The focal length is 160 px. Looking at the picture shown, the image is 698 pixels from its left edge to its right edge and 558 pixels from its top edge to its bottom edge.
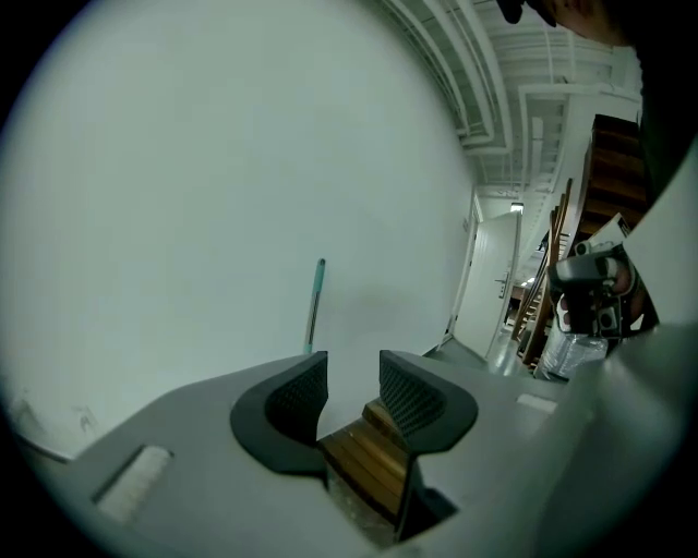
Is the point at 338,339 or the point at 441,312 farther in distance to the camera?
the point at 441,312

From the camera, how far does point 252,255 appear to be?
1.138ft

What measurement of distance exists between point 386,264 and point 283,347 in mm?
505

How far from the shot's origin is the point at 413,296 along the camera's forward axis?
93.1cm

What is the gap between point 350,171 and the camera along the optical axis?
47.5 centimetres

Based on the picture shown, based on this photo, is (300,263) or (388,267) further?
(388,267)

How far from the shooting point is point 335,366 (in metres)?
0.604

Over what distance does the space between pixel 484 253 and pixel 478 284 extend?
1.622 ft

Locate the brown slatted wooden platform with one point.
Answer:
(365, 463)

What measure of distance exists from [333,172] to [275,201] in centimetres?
19.7

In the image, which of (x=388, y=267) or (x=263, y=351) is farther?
(x=388, y=267)

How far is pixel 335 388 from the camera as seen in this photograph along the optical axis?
625mm

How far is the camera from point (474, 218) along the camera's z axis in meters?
2.275

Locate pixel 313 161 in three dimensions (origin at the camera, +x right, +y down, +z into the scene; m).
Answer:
(-0.102, -0.311, 0.389)

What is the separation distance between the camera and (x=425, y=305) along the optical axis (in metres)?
1.092

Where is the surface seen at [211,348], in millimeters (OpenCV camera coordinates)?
(-339, 176, 306)

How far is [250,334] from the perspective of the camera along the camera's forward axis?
0.372 meters

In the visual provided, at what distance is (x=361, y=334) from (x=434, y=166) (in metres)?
1.062
